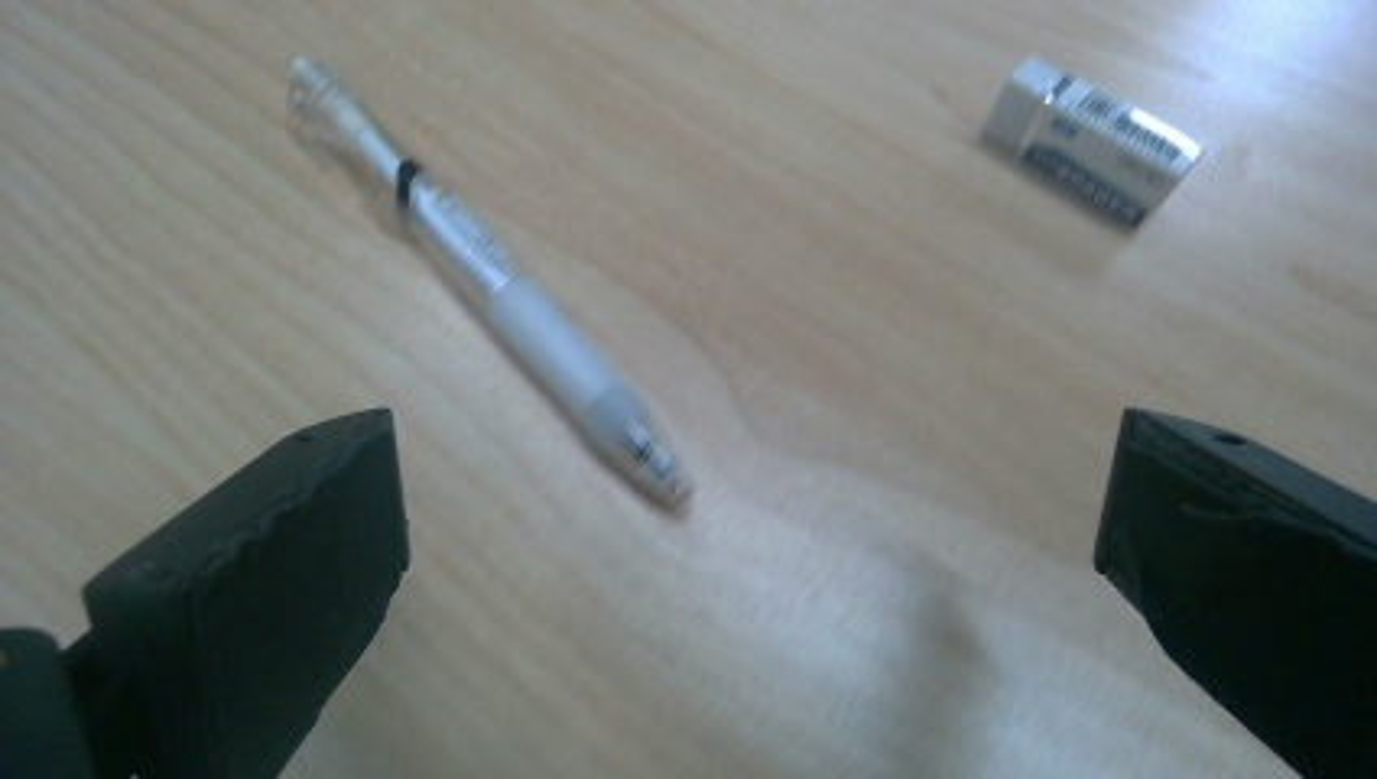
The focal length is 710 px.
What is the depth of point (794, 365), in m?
0.144
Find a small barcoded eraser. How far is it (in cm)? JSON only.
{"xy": [1083, 137], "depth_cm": 15.8}
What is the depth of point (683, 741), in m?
0.112
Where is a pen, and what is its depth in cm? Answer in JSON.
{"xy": [599, 404], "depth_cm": 12.9}
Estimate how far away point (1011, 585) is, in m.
0.124
